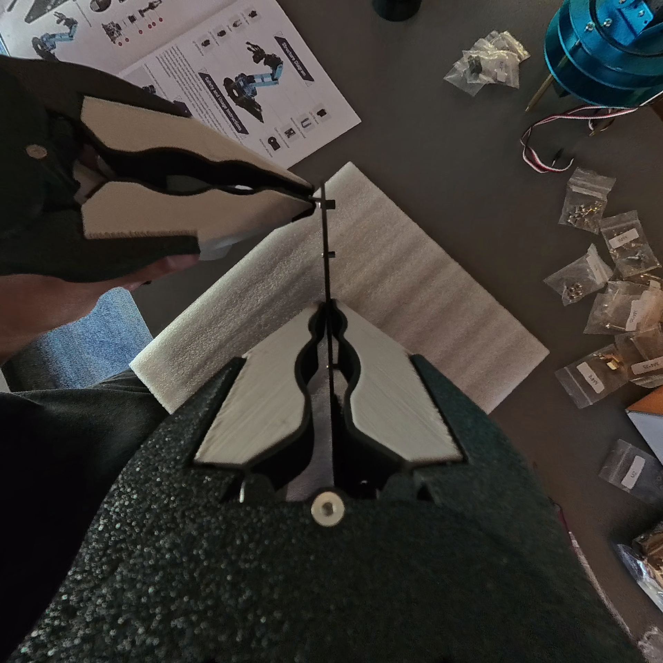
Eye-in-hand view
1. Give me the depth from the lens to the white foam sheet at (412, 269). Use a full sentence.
The white foam sheet at (412, 269) has a depth from the camera of 11.2 inches.
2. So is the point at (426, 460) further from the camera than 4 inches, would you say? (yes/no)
No.
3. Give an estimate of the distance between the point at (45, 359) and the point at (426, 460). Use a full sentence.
The distance separating the point at (45, 359) and the point at (426, 460) is roughly 77.9 inches.
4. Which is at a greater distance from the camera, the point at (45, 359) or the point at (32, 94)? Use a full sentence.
Given the point at (45, 359) and the point at (32, 94), the farther one from the lens is the point at (45, 359).
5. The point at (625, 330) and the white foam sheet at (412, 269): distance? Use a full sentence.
The straight-line distance between the point at (625, 330) and the white foam sheet at (412, 269) is 8.4 inches.
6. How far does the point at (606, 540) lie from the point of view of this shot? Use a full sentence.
Relative to the camera, the point at (606, 540) sits at a depth of 10.0 inches.
